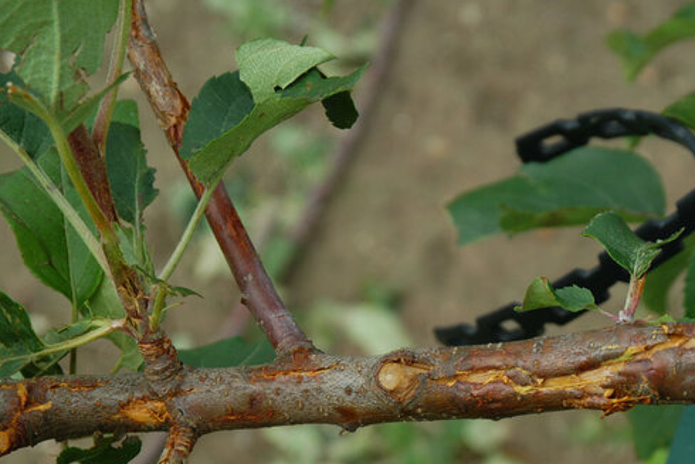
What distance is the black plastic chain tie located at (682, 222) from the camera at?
49.0 centimetres

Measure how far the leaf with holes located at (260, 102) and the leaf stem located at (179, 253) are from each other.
5.9 centimetres

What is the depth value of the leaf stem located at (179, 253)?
45.5 centimetres

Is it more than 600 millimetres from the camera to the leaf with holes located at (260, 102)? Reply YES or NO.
NO

